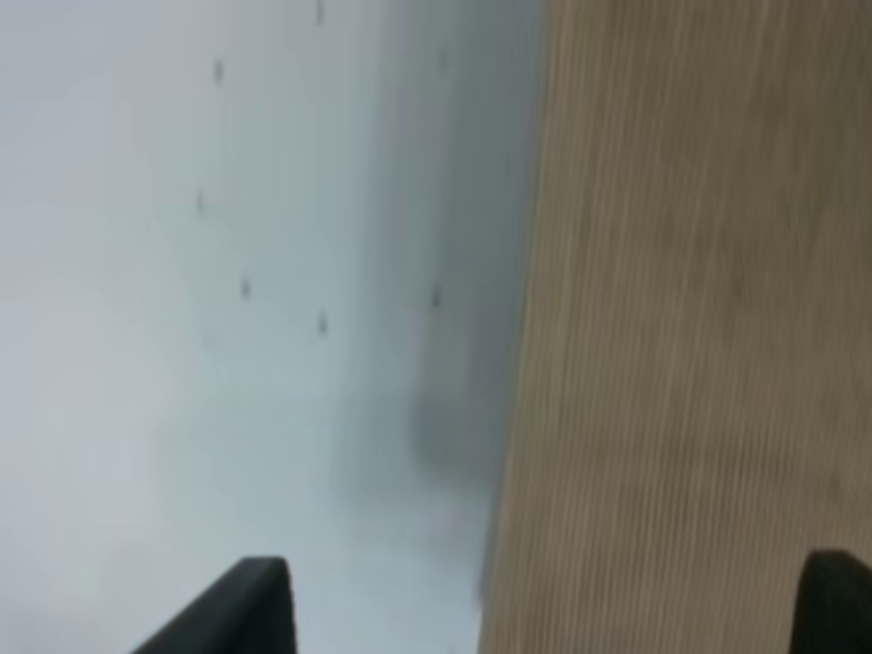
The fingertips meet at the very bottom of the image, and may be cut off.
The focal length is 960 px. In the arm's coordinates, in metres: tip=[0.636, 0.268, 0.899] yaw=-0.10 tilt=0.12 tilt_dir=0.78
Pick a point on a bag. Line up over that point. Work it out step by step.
Bag: pixel (750, 350)
Going straight down, the gripper lands at: (483, 327)
Gap right in the image ≈ 0.067 m
Gap up in the image ≈ 0.000 m
Image right, in the arm's axes = (cos(yaw), sin(yaw)) = (cos(-0.10), sin(-0.10)) = (0.995, -0.100)
Image up, in the arm's axes = (-sin(yaw), cos(yaw)) = (0.100, 0.995)
Move = gap right × image right + gap up × image up = 0.067 × (0.995, -0.100) + 0.000 × (0.100, 0.995) = (0.067, -0.007) m
New position = tip + move = (0.636, 0.268) + (0.067, -0.007) = (0.703, 0.261) m
Distance to move = √(0.067² + (-0.007)²) = 0.067 m
Already lined up (within 0.02 m)? 0.067 ≥ 0.02, so no
